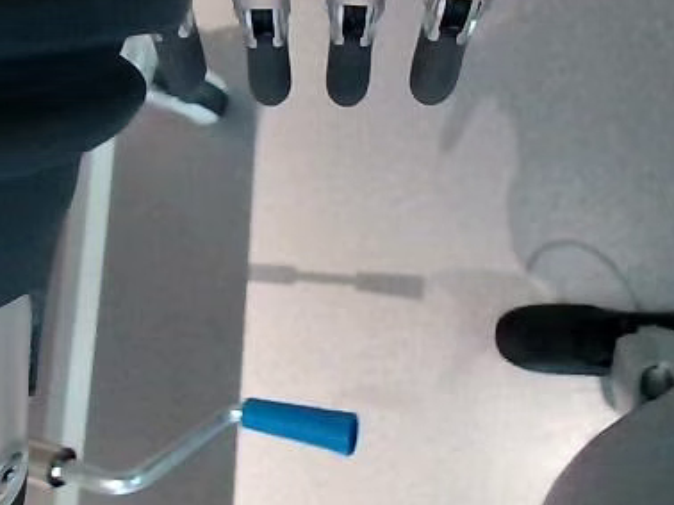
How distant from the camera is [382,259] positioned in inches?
25.92

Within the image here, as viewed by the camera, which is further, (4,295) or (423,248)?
(423,248)

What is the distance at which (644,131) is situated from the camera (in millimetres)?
591

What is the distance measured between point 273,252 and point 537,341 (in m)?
0.310

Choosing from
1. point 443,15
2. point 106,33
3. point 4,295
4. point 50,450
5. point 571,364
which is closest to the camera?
point 106,33

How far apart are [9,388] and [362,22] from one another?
0.137 metres

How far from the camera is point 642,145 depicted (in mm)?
591

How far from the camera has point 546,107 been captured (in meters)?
0.618

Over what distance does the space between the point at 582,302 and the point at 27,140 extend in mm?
609

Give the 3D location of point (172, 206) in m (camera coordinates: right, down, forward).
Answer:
(-0.223, -0.063, 0.738)

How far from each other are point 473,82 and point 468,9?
533mm

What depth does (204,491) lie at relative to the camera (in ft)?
2.341

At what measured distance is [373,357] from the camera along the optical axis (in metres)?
0.657

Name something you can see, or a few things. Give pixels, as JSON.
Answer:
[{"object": "blue grip", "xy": [300, 427]}]

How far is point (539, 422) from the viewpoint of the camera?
612 mm

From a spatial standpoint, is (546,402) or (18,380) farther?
(546,402)

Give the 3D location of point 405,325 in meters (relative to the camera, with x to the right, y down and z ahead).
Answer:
(0.076, 0.082, 0.648)

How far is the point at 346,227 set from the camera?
2.203 feet
